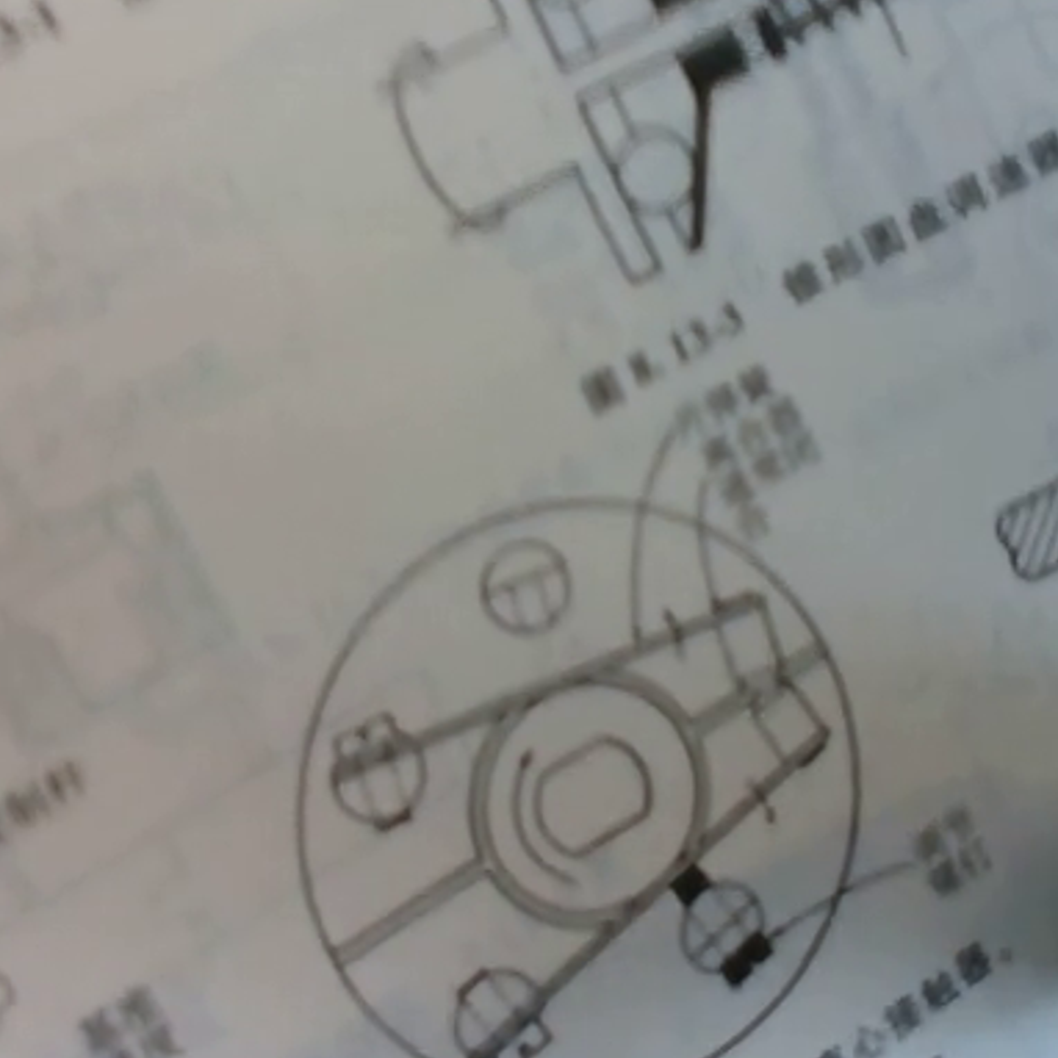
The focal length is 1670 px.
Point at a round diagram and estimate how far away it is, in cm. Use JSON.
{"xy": [577, 810], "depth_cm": 11.6}
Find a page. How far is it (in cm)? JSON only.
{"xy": [522, 386], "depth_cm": 11.6}
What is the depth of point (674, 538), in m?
0.119
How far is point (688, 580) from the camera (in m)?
0.119
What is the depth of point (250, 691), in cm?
11.0
